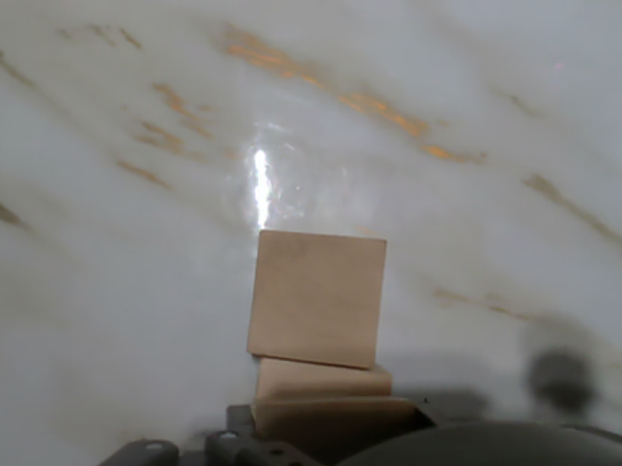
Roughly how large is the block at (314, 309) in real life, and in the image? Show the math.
Physical size ≈ 4.8 cm
Edge pixels: (310, 361), (322, 235)
Apparent size = √((322 - 310)² + (361 - 235)²) = 127 px
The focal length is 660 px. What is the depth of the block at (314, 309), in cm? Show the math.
Distance = focal length × physical size / apparent size = 660 × 4.8 / 127 = 24.9 cm
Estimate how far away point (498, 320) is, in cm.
29.1
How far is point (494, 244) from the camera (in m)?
0.292
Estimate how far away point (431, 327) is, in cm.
29.3
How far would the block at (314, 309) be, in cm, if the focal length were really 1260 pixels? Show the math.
Distance = focal length × physical size / apparent size = 1260 × 4.8 / 127 = 47.6 cm
